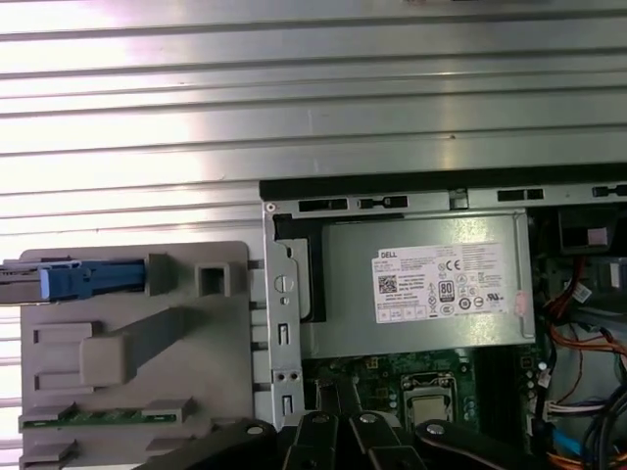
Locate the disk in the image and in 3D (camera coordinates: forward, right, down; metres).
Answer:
(86, 280), at (0.246, -0.146, 0.026)

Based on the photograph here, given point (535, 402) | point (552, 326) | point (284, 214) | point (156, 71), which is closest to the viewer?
point (284, 214)

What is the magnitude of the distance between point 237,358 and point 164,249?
0.127 metres

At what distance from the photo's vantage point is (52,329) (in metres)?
0.357

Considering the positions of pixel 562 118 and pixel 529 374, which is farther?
pixel 562 118

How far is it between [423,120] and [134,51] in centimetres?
29.8

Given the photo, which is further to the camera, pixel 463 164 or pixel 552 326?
pixel 463 164

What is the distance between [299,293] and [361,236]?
0.159 feet

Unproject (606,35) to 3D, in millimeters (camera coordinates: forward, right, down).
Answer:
(396, 302, -211)

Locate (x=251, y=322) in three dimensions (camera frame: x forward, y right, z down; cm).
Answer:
(37.6, -6.1, 8.1)

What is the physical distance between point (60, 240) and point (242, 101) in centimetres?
22.5

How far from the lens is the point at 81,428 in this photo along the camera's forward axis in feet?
1.187

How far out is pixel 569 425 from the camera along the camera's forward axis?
0.333 meters

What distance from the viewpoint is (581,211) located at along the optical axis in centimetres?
22.7

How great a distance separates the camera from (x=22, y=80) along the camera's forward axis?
0.381m

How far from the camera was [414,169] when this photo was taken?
0.387m

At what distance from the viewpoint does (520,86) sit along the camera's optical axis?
15.46 inches

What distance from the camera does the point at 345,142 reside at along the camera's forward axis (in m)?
0.386
